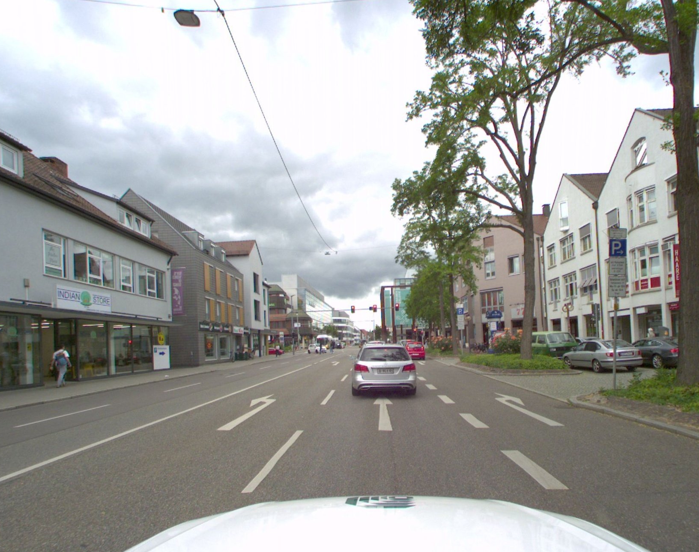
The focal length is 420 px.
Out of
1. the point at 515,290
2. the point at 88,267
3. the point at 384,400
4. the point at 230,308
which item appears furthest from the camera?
the point at 515,290

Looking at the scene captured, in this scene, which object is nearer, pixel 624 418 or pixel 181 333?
pixel 624 418

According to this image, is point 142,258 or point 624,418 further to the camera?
point 142,258

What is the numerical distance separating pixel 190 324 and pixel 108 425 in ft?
84.2

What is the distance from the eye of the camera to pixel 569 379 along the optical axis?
1465 centimetres

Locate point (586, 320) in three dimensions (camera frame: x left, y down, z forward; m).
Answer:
(-20.03, 3.73, 33.79)

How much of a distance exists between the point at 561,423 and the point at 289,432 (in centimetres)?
480

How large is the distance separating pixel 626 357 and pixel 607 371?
1.17 metres

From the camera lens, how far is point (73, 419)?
922 centimetres

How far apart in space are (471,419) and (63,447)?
6.79 m

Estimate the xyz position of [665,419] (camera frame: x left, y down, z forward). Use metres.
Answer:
(-5.33, 2.36, 6.43)

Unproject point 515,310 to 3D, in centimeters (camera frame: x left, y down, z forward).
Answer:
(-1934, 395, 4712)

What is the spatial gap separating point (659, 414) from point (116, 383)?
20338 mm

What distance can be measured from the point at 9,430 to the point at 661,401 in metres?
12.8

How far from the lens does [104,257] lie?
23.1 meters

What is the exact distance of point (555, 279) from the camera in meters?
39.6

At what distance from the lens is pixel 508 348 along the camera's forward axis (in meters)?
20.7

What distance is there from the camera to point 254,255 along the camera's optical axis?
50.3 metres

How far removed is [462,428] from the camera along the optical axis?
6.75m

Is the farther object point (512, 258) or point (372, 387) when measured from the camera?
point (512, 258)

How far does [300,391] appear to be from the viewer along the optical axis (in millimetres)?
12644

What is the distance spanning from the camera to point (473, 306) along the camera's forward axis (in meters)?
53.5

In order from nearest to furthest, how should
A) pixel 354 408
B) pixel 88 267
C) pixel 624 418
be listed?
pixel 624 418, pixel 354 408, pixel 88 267
